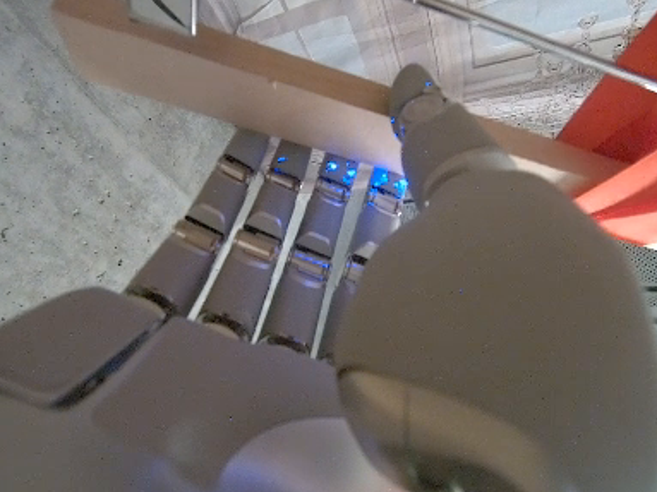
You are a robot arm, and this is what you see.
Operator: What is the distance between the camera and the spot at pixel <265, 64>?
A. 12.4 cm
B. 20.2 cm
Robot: A
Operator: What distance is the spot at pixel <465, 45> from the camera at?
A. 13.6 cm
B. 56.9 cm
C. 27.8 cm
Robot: B
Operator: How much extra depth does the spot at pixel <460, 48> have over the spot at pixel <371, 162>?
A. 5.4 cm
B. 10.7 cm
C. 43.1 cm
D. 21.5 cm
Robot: C
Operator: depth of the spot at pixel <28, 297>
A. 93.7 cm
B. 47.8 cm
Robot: B
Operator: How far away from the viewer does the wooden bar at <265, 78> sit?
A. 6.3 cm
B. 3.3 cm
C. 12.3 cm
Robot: C
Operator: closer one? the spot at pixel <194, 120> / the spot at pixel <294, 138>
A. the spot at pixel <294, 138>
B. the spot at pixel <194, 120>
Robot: A
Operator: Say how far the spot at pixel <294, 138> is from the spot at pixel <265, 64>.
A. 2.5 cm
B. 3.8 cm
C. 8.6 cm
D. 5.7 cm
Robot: A
